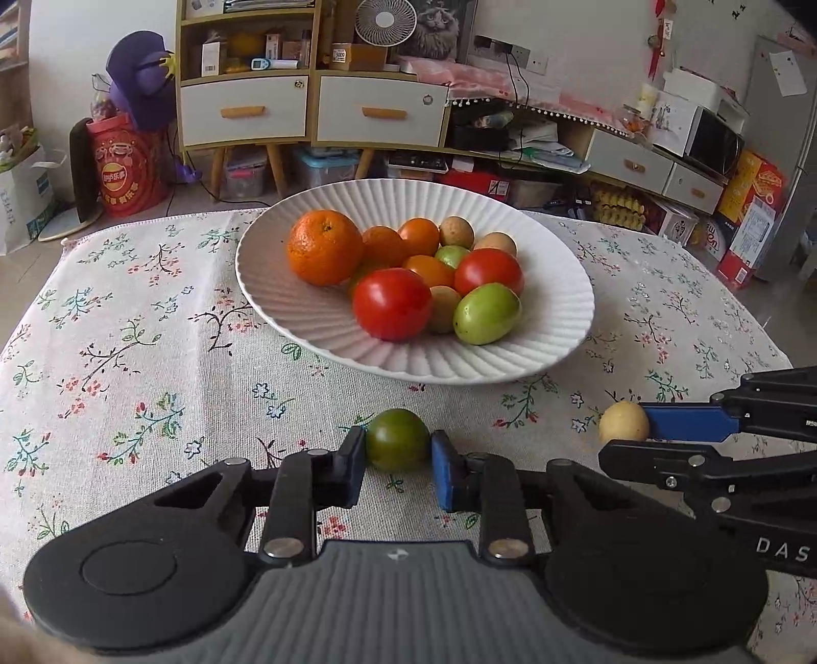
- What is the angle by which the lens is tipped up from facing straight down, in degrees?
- 48°
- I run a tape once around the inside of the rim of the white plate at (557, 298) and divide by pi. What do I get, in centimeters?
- 19.4 cm
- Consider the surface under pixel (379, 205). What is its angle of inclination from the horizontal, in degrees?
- 27°
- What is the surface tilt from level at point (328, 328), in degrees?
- 28°
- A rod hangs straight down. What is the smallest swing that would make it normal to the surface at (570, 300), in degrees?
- 32°
